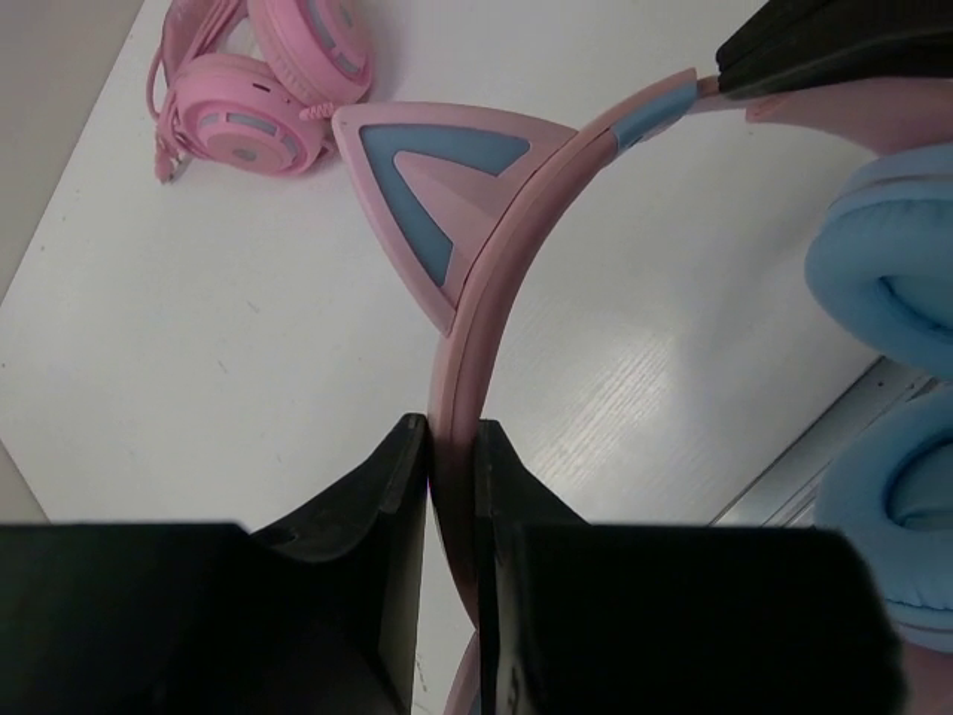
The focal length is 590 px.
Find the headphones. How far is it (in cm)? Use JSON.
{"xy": [236, 110], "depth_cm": 39.9}
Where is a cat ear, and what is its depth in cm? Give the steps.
Location: (438, 170)
Endpoints: (333, 119), (498, 224)
Span in the image = sqrt((498 - 333)^2 + (224 - 119)^2) = 196 px
Actual span: about 4.3 cm
Distance = focal length * actual span / span in the image = 590 * 4.3 / 196 = 12.9 cm
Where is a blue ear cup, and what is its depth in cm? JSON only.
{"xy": [879, 268], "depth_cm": 15.1}
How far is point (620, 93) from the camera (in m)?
0.380
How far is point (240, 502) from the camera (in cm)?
52.0
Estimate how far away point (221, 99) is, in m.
0.392
